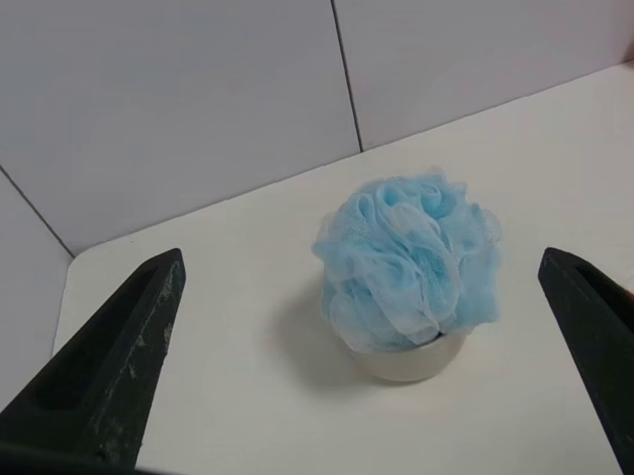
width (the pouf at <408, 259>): 12 centimetres
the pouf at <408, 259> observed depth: 31 centimetres
